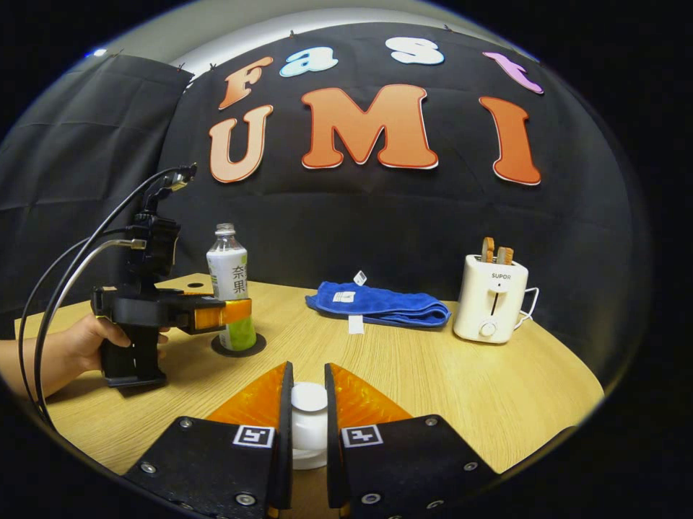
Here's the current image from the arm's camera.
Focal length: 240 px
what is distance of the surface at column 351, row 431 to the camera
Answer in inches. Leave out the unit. 2.7
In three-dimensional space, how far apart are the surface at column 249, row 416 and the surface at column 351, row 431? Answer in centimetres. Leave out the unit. 4.8
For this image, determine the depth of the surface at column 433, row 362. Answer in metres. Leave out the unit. 0.291
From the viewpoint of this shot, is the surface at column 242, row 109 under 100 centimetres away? Yes
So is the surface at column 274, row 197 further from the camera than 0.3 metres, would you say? Yes
